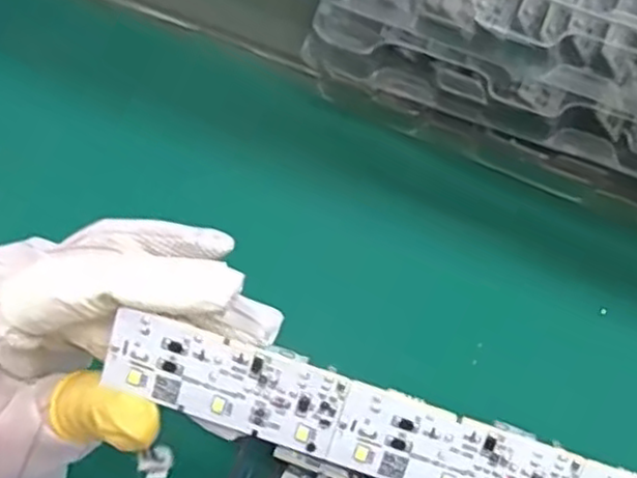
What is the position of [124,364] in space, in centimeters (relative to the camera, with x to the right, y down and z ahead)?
(-5.2, 3.4, 19.6)

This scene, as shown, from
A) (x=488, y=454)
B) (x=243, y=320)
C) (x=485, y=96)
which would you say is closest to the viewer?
(x=488, y=454)

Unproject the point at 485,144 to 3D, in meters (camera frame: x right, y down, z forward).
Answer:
(0.086, -0.048, 0.378)

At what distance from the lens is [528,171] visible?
14.87 inches

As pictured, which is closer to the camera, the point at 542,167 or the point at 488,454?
the point at 488,454

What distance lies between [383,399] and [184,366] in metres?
0.053

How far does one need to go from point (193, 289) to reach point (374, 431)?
6.0cm

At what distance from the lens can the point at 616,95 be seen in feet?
1.217

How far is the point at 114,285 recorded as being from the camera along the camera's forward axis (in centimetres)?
19.2

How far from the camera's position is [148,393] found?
0.197 m

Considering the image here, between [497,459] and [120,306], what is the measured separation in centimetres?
10.6

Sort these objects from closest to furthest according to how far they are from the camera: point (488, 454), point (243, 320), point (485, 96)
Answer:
1. point (488, 454)
2. point (243, 320)
3. point (485, 96)

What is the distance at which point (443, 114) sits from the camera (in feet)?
1.249

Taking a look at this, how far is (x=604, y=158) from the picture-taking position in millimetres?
354

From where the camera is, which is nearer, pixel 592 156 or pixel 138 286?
pixel 138 286

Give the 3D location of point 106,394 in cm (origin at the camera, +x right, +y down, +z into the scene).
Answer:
(-5.6, 4.1, 19.5)

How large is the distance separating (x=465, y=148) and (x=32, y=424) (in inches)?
10.12

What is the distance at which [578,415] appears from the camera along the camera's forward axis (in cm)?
36.8

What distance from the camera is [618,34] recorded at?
0.342m

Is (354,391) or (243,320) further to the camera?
(243,320)

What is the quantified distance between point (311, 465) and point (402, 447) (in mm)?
144

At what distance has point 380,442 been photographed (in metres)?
0.191

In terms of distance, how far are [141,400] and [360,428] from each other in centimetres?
5.9
